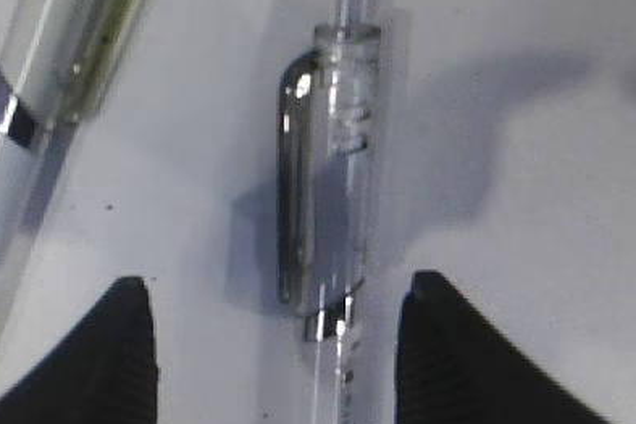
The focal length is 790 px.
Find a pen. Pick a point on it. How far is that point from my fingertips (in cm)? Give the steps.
Where the fingertips would meet: at (271, 296), depth ≈ 12.1 cm
Pen: at (328, 87), depth ≈ 12.4 cm
Forward = object depth - fingertip depth = 12.4 - 12.1 = 0.3 cm
Right of the fingertips ≈ 0.9 cm
Down from the fingertips ≈ -3.2 cm
Straight-line distance = √(forward² + right² + down²) = √(0.3² + 0.9² + (-3.2)²) = 3.3 cm
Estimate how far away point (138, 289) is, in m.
0.111
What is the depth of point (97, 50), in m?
0.126
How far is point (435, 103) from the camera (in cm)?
13.2
